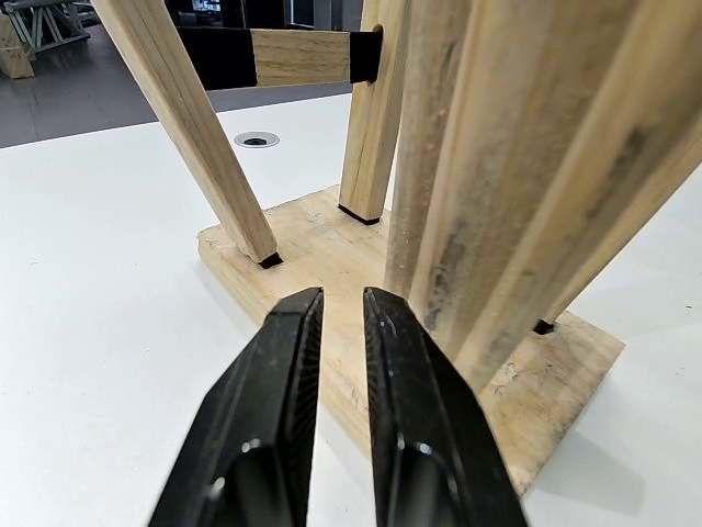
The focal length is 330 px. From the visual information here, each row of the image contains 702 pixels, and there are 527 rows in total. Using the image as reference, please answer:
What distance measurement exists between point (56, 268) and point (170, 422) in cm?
16.4

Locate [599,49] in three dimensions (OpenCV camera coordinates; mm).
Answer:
(39, -37, 52)

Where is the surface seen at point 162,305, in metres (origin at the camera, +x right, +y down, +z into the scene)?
(-0.124, 0.016, 0.219)

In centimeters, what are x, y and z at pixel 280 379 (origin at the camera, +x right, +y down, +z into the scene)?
(-1.3, 1.8, 6.1)

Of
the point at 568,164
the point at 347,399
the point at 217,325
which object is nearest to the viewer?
the point at 568,164

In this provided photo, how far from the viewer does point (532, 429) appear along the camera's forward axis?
0.142 m

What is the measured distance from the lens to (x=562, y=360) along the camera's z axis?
6.60 inches

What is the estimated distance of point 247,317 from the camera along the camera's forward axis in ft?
0.702

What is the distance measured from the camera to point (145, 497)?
139 mm

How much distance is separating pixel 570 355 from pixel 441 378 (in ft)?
0.480

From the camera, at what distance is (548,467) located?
160 mm

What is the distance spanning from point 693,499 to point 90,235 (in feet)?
1.347

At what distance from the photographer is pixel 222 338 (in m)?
0.202

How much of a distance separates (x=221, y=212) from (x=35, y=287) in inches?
6.06

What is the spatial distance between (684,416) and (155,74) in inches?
12.04

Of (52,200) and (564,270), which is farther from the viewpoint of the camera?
(52,200)

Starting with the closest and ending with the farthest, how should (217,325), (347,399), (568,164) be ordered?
(568,164)
(347,399)
(217,325)

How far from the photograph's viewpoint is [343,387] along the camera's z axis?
0.150 metres

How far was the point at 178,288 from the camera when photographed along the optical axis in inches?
9.09

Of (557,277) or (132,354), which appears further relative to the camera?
(132,354)

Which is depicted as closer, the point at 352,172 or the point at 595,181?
the point at 595,181

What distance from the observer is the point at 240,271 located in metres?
0.200

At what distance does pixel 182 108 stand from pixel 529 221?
0.458 ft
